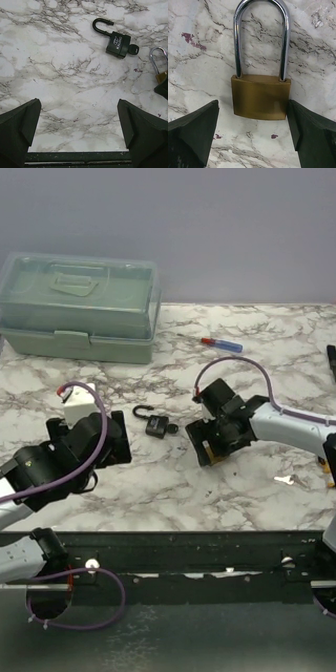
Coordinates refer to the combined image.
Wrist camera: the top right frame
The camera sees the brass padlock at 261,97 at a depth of 13 cm.
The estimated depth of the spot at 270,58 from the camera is 13 cm.
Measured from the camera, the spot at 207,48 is 13 cm away.
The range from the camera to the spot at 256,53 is 13 cm.
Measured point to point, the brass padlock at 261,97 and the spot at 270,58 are 4 cm apart.
